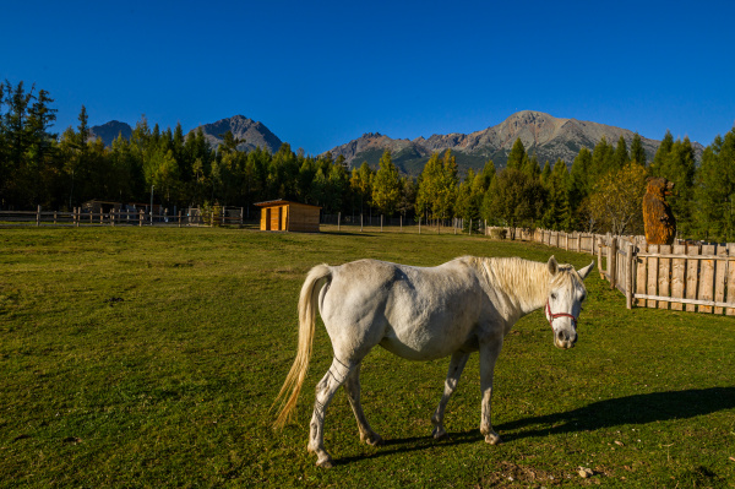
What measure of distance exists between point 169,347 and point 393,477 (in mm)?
5623

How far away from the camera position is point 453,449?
170 inches

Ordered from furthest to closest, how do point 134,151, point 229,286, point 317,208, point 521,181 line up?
point 134,151 → point 521,181 → point 317,208 → point 229,286

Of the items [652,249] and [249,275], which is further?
[249,275]

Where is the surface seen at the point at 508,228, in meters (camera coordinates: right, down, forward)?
(16.65, -1.87, 46.81)

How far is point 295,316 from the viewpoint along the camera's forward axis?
10.3m

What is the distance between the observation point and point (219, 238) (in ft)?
87.9

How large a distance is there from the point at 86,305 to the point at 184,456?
27.7 ft

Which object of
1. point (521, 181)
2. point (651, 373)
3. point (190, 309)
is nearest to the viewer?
point (651, 373)

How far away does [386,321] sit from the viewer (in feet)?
13.5

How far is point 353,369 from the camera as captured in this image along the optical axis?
409 cm

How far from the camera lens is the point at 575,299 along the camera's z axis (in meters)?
4.43

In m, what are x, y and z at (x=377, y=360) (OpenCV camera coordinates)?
(0.19, 2.12, 7.25)

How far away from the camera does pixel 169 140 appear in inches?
2694

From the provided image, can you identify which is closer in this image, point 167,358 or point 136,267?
point 167,358

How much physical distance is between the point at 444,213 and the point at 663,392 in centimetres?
6004

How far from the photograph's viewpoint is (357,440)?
4465 millimetres

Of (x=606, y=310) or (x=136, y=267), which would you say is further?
(x=136, y=267)

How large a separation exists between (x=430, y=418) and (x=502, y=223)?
54612 mm

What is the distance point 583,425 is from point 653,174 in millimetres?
54748

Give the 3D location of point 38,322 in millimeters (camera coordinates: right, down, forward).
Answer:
(-7307, 1742, 8836)

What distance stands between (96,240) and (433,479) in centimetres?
2491

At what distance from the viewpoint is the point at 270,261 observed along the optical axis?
19516 mm
